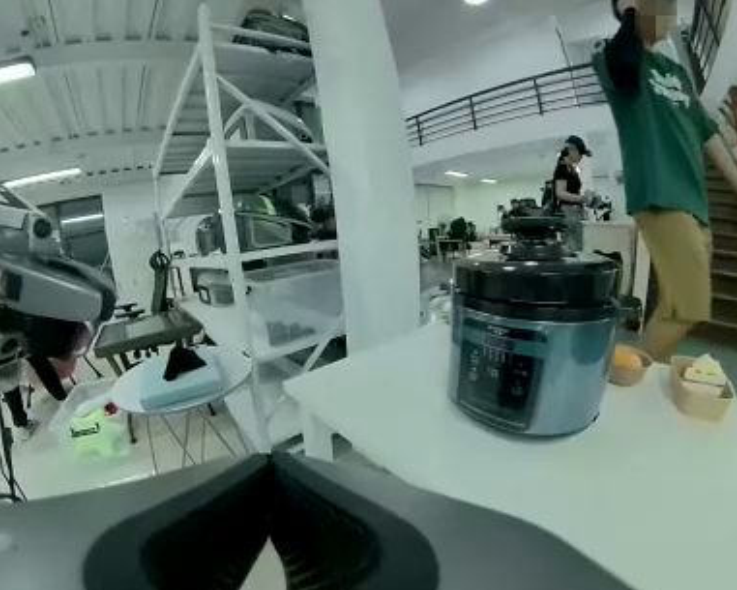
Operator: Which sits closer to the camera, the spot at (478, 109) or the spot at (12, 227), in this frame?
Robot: The spot at (12, 227).
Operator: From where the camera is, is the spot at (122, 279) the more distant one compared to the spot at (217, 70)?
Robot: Yep.
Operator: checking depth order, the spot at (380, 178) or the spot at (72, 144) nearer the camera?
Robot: The spot at (380, 178).
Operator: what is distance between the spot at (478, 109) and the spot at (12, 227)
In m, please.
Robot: 7.39 meters.
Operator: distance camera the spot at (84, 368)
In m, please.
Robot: 2.00 meters.
